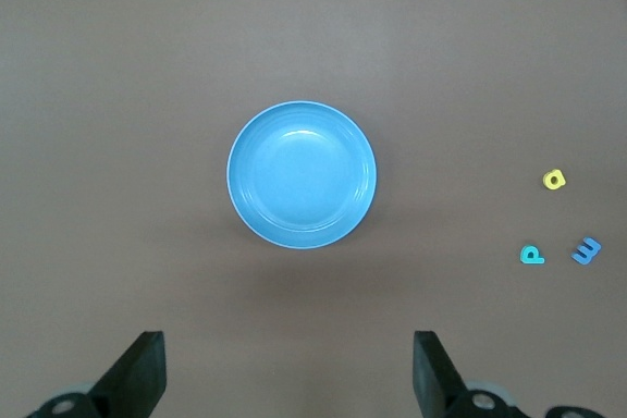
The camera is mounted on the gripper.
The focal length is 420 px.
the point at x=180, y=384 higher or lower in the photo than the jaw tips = lower
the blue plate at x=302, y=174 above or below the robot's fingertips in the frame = above
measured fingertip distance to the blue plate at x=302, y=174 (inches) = 16.4
